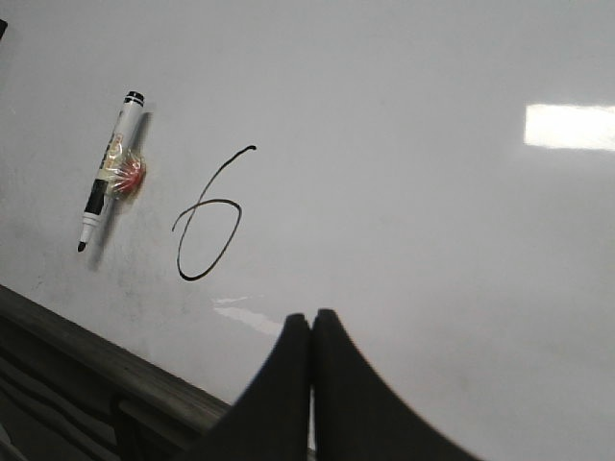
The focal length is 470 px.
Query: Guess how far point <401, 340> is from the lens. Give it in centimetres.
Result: 25.0 cm.
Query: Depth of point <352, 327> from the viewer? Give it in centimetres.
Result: 26.6 cm.
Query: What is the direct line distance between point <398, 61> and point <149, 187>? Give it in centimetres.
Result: 22.2 cm.
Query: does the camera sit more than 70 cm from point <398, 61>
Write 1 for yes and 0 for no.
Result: 0
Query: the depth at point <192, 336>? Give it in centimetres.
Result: 31.9 cm.
